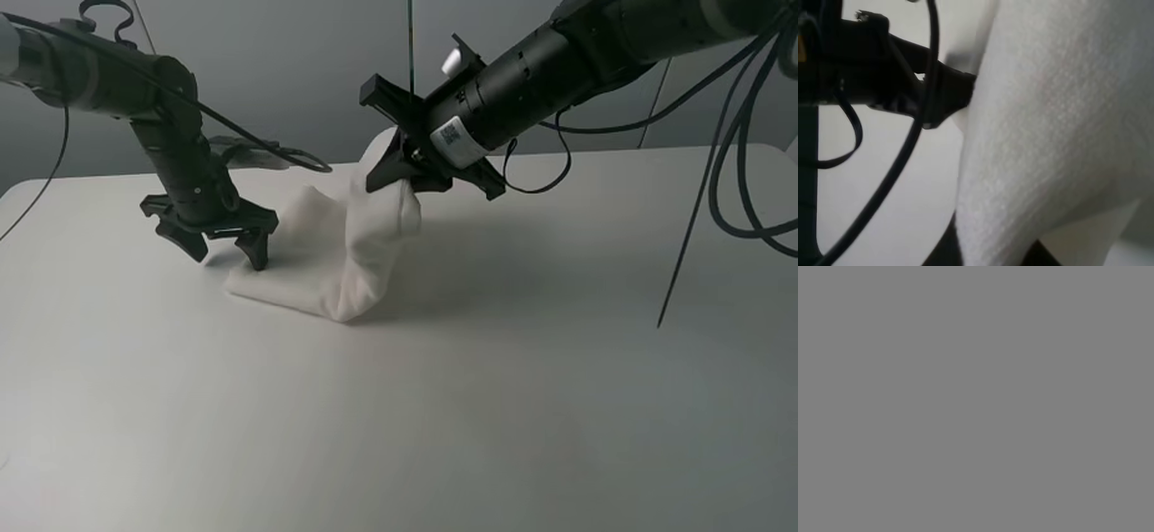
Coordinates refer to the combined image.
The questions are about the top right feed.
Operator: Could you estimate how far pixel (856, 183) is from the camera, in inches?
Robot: 22in
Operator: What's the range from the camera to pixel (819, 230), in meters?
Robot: 0.70m
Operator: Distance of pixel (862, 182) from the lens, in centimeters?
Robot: 54cm
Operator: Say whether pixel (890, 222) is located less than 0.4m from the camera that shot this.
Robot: no
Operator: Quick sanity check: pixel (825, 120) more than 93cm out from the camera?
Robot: no
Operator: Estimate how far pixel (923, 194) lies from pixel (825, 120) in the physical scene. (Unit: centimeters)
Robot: 33cm
